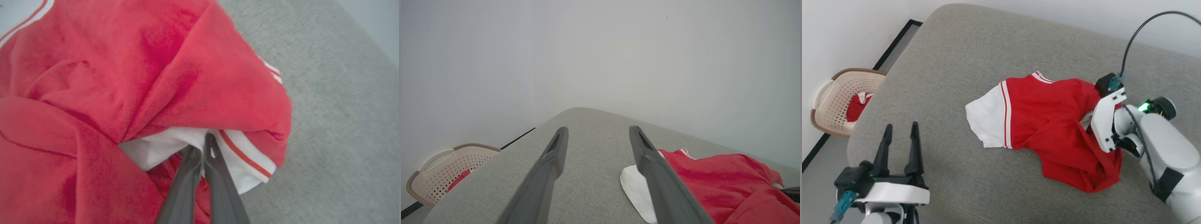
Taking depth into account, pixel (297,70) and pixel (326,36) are 6.0 cm apart.
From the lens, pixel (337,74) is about 14.9 cm away.
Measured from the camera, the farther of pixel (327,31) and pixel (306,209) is pixel (327,31).
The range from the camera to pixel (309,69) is 14.5 cm.
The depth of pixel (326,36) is 15.7 cm.
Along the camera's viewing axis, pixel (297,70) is 14.3 cm out.
